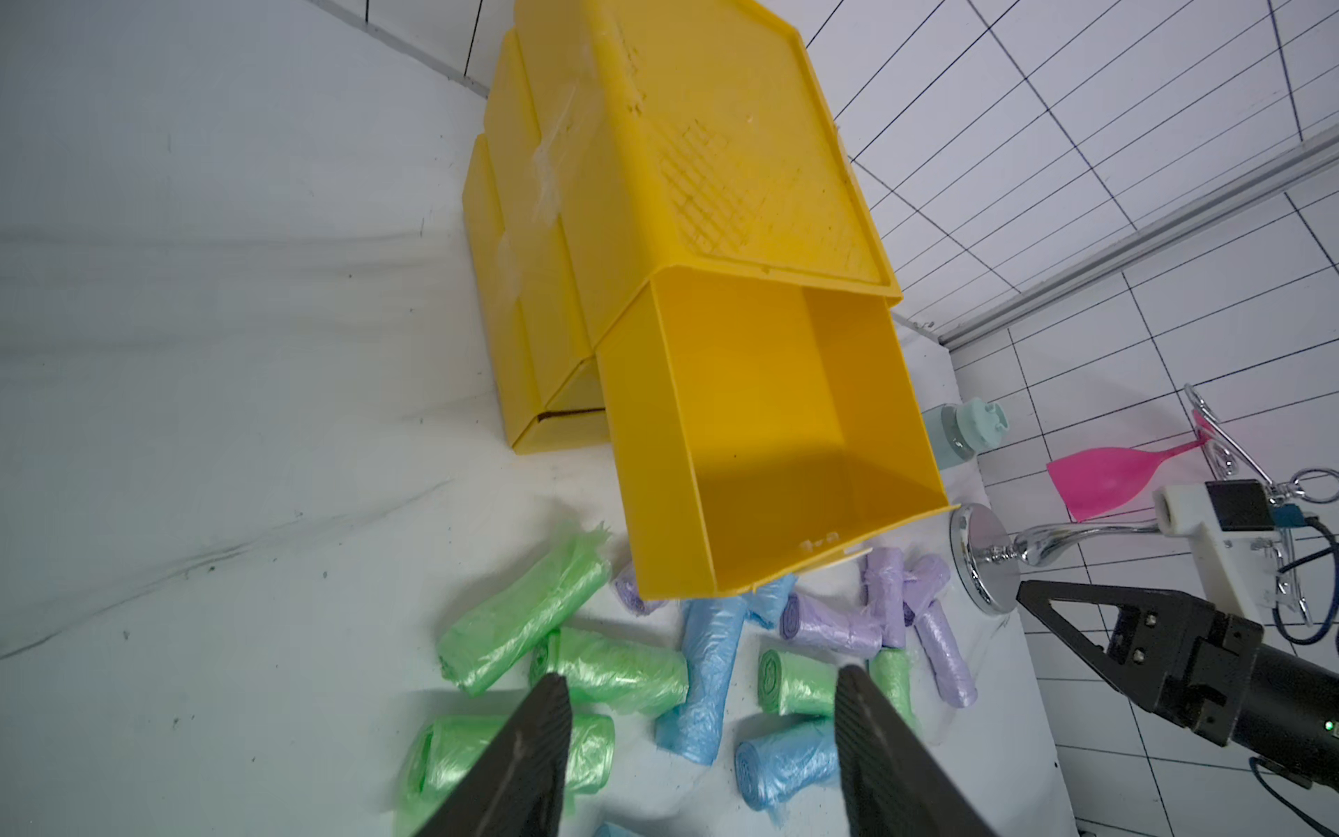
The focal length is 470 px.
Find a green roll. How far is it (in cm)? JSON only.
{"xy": [625, 675], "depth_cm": 30.6}
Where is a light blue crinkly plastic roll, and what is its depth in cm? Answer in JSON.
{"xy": [774, 600], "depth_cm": 40.0}
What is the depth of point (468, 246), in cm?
37.9
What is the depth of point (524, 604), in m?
0.287
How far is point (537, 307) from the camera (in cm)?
26.8
